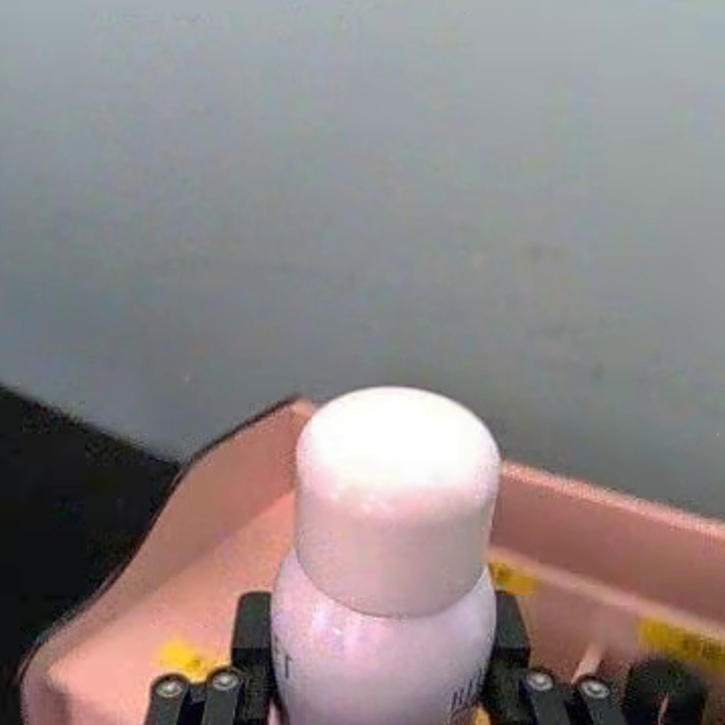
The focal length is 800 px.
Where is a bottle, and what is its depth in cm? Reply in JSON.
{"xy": [381, 592], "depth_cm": 12.3}
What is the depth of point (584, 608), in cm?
30.9
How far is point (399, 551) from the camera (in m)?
0.119
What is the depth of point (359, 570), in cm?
12.2
